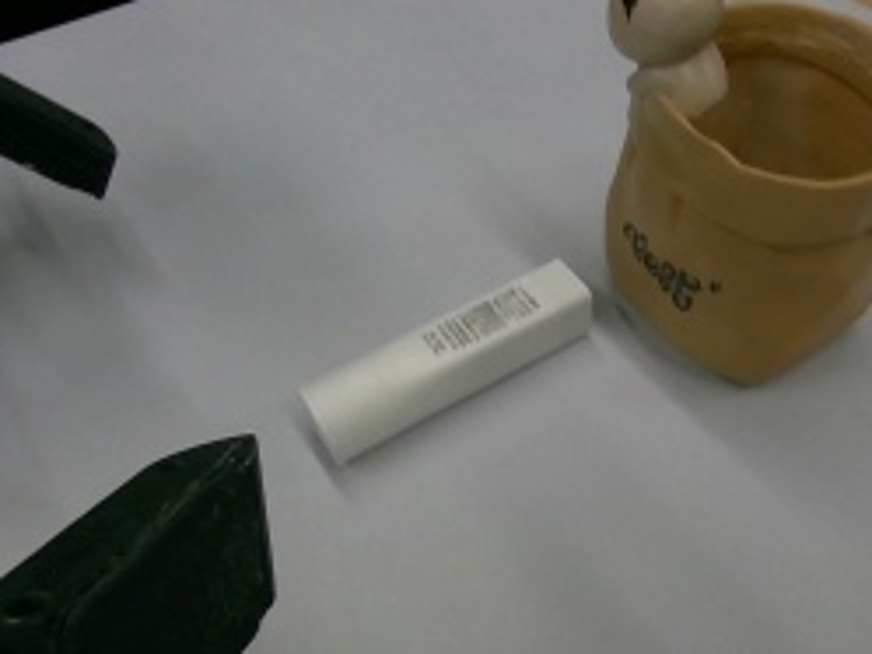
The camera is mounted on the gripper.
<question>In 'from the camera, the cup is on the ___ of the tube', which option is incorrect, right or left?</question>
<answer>left</answer>
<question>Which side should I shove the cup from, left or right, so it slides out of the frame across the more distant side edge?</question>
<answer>right</answer>
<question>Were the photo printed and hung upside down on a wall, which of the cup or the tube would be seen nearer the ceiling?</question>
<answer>the tube</answer>
